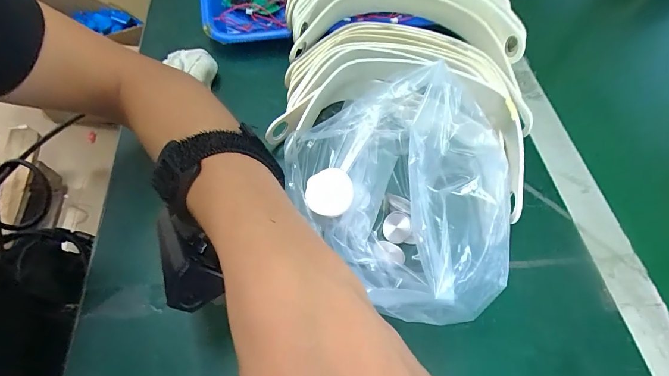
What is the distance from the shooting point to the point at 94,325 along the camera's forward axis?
0.23 metres

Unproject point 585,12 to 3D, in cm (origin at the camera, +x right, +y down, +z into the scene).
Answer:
(56.1, -39.3, 75.8)

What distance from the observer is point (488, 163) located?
0.21 m

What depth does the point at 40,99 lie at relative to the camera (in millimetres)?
202

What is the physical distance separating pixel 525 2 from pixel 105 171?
51.63 inches

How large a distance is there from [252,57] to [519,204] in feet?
0.99

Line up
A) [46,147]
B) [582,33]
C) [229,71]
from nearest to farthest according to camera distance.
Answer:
[229,71] → [582,33] → [46,147]

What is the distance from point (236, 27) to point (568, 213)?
38.0 centimetres

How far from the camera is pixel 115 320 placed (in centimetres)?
23.3

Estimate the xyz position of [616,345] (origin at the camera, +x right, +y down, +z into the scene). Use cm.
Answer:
(20.2, 11.3, 24.1)

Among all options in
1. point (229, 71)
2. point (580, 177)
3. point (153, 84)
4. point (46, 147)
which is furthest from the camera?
point (46, 147)

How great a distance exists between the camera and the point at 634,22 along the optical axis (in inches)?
30.62

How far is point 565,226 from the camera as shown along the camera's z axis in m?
0.28

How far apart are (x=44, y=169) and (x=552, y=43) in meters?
1.44

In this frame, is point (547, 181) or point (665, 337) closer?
point (665, 337)

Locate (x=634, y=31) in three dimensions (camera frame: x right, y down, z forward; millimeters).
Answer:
(701, -366, 796)

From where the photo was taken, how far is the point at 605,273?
27.1 cm

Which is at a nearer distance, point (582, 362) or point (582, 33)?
point (582, 362)

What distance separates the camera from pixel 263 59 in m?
0.36

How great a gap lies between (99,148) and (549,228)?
1.36 meters

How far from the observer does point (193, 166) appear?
0.16 metres

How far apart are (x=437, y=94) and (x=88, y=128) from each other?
132.3 centimetres

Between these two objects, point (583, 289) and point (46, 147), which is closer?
point (583, 289)
